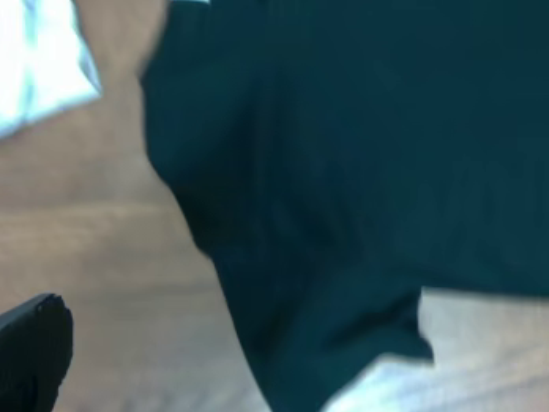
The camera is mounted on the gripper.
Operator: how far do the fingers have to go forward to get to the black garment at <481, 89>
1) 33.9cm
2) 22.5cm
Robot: 1
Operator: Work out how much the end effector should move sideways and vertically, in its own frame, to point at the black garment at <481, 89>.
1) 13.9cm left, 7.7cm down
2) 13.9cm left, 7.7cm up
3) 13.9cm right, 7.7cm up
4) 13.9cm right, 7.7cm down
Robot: 4
